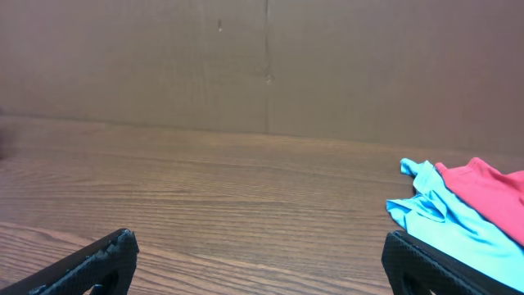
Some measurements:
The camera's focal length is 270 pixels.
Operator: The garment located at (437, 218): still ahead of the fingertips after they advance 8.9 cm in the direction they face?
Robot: yes
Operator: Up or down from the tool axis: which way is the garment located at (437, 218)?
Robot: down
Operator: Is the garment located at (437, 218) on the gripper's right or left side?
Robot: right
